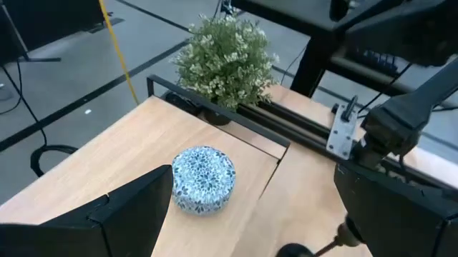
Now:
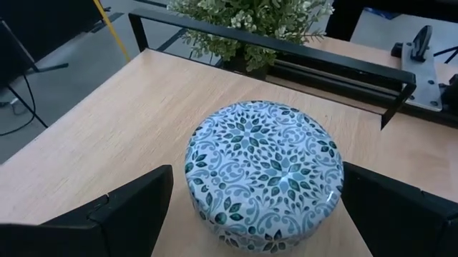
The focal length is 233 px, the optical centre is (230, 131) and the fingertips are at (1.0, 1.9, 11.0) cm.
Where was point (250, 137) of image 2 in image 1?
[199, 163]
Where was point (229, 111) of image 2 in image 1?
[193, 149]
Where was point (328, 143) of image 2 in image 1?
[231, 171]
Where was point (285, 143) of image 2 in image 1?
[213, 168]
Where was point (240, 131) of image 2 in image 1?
[195, 160]
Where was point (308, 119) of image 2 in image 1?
[226, 159]
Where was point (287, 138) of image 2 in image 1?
[214, 166]
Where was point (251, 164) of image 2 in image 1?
[196, 175]
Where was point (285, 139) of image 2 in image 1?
[213, 166]
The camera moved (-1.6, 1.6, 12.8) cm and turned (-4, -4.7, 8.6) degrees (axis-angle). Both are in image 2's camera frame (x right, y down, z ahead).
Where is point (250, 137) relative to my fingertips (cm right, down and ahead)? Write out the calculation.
Same point in image 1: (199, 163)
Lens distortion: small
Without the rotation = (199, 163) rotated by (4, 4.7, -8.6) degrees = (222, 149)
Parallax in x = 222 - 250 = -28 px
Pixels from centre = 222 - 230 = -8 px
Depth = (focal length · move right - pixels from centre · move ahead) / parallax = (233 · (-1.6) - (-8) · 12.8) / (-28) = (-372.8 - (-102.4)) / (-28) = -270.4 / (-28) = 9.7 cm
Right of the camera = (x - centre x) · depth / focal length = (250 - 230) · 9.7 / 233 = 0.8 cm
Down from the camera = (y - centre y) · depth / focal length = (137 - 131) · 9.7 / 233 = 0.2 cm
Offset = (right, down, depth) - fingertips = (0.8, 0.2, 9.7) - (1.0, 1.9, 11.0) = (-0.2, -1.7, -1.3) cm
Between the fingers? no
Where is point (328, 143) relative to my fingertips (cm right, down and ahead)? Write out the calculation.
Same point in image 1: (231, 171)
Lens distortion: small
Without the rotation = (231, 171) rotated by (4, 4.7, -8.6) degrees = (255, 153)
Parallax in x = 255 - 328 = -73 px
Pixels from centre = 255 - 230 = 25 px
Depth = (focal length · move right - pixels from centre · move ahead) / parallax = (233 · (-1.6) - 25 · 12.8) / (-73) = (-372.8 - 320) / (-73) = -692.8 / (-73) = 9.5 cm
Right of the camera = (x - centre x) · depth / focal length = (328 - 230) · 9.5 / 233 = 4.0 cm
Down from the camera = (y - centre y) · depth / focal length = (143 - 131) · 9.5 / 233 = 0.5 cm
Offset = (right, down, depth) - fingertips = (4.0, 0.5, 9.5) - (1.0, 1.9, 11.0) = (3.0, -1.4, -1.5) cm
Between the fingers? maybe
